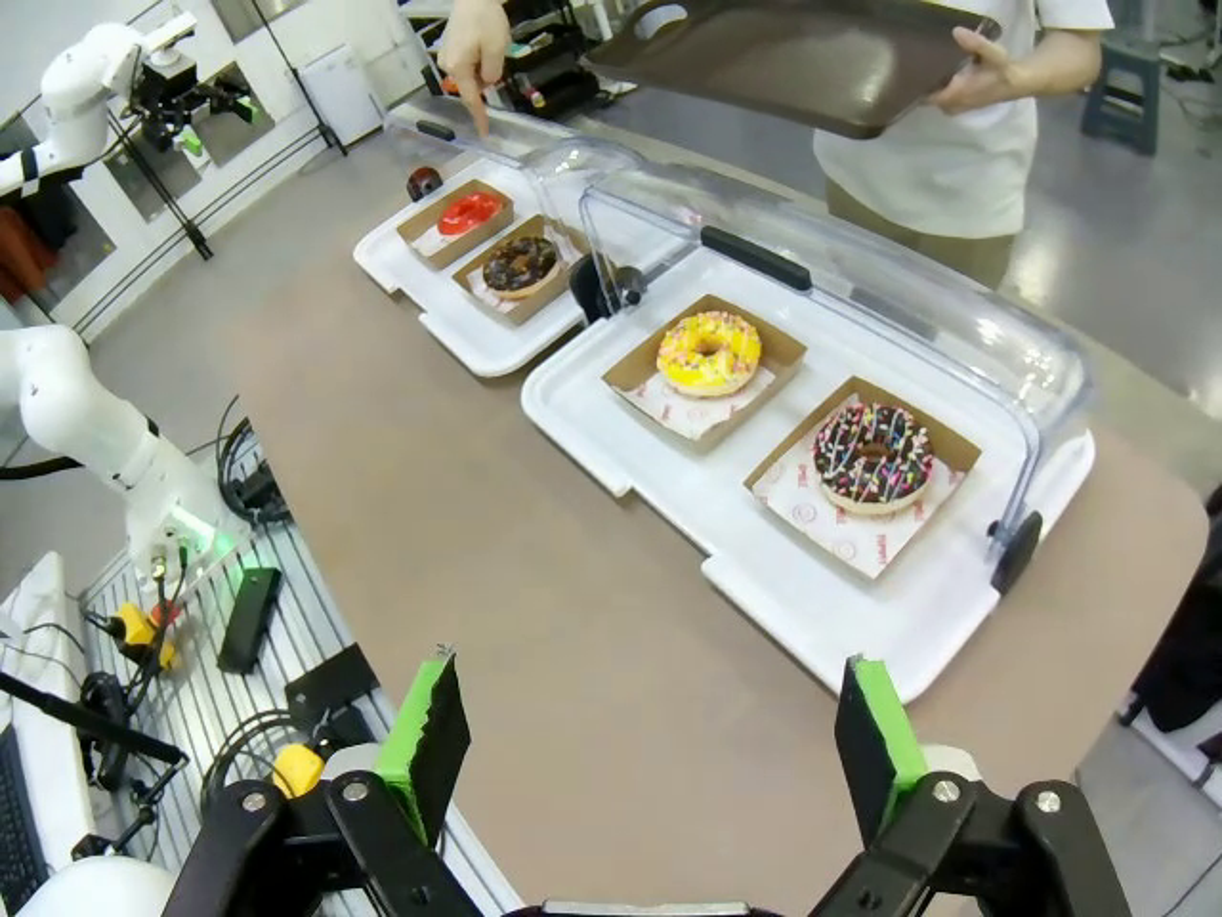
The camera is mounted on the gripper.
Compared with 4 cm, is the yellow donut at (711, 352) wider?
A. No B. Yes
B
In this wrist-camera image, is the black handle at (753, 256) farther from the camera than the yellow donut at (711, 352) or closer to it?
A. closer B. farther
A
To get the black handle to the sprinkled donut at (871, 449), which way does it have to go in the frame: down or up?
A. up B. down
B
Hey, how would you shift the yellow donut at (711, 352) so it ends up where the sprinkled donut at (871, 449) is? Use the camera's left/right, up/down and forward/back.
A. 11 cm right, 9 cm down, 12 cm back B. 11 cm left, 9 cm down, 12 cm back C. 11 cm left, 9 cm up, 12 cm back D. 11 cm right, 9 cm up, 12 cm back
A
